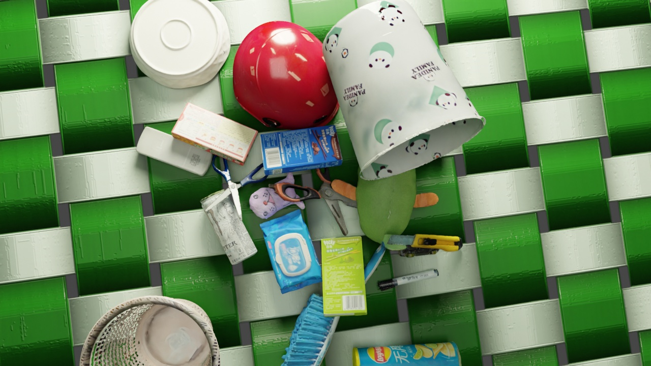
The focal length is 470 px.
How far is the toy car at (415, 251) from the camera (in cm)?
98.0
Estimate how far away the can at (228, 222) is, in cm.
94.3
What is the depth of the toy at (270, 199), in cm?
96.1
